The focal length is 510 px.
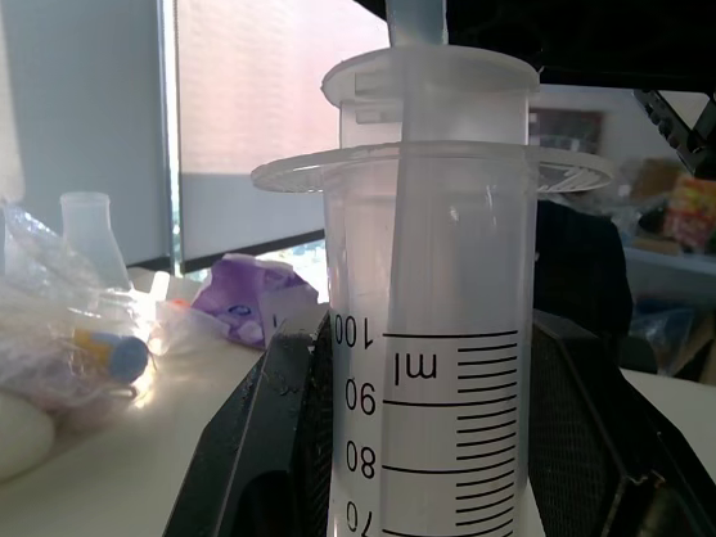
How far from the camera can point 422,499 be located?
80 mm

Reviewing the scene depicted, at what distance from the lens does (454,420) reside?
7.9 cm

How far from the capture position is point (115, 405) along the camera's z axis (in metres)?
0.380

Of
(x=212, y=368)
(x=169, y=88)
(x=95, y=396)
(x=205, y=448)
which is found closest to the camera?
(x=205, y=448)

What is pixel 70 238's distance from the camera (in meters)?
0.547

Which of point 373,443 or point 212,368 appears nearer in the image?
point 373,443

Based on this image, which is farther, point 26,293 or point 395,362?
point 26,293

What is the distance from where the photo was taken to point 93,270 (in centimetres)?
52.7

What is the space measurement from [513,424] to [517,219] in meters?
0.034

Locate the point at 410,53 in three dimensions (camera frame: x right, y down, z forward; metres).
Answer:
(0.008, -0.033, 0.078)

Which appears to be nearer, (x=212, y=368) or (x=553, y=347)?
(x=553, y=347)

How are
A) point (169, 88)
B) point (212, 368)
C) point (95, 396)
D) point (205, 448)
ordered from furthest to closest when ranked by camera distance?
point (169, 88)
point (212, 368)
point (95, 396)
point (205, 448)

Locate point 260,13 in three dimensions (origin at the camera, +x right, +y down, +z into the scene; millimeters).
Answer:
(-202, -529, 1074)

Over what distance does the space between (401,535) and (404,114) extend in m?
0.068

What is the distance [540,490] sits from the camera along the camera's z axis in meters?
0.083

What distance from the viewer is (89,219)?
0.560 metres

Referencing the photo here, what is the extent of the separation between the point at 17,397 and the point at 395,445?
34.3cm

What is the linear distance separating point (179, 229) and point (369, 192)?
1026mm

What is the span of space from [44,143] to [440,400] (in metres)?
0.907

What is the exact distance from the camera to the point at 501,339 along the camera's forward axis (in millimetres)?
80

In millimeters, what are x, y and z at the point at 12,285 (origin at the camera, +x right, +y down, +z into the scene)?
(-295, 15, 444)

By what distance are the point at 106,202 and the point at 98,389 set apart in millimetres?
280

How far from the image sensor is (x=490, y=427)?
0.080 meters
